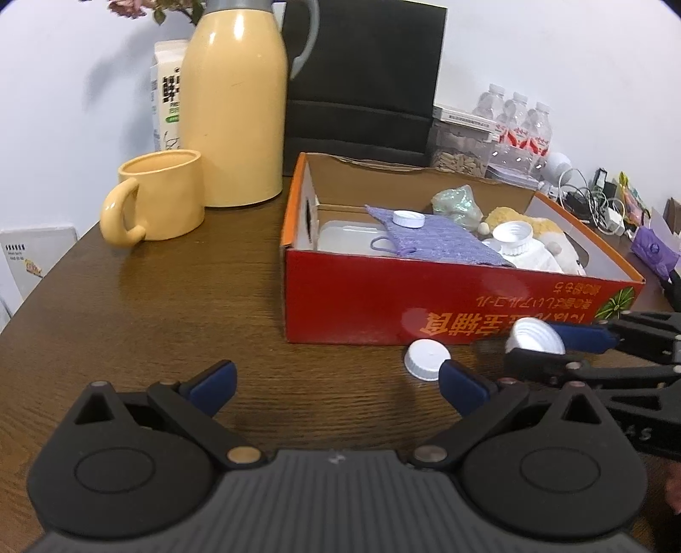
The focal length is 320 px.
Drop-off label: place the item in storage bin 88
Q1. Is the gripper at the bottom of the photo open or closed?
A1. Open

Q2. Tell me the distance between the camera and the point at [328, 215]. (Unit: cm)
A2. 36.9

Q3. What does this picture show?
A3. A black gripper reaches over a dark wooden table holding a red cardboard box of assorted items, white caps, a yellow mug and a yellow jug, with another gripper at the right.

Q4. closest to cam between the table seen at [170, 306] and the red box seen at [426, 311]?
A4. red box

Q5. Say the depth of the small white cap seen at [427, 358]. (Unit: cm)
A5. 19.1

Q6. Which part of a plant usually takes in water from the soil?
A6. The roots

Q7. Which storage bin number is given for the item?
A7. 88

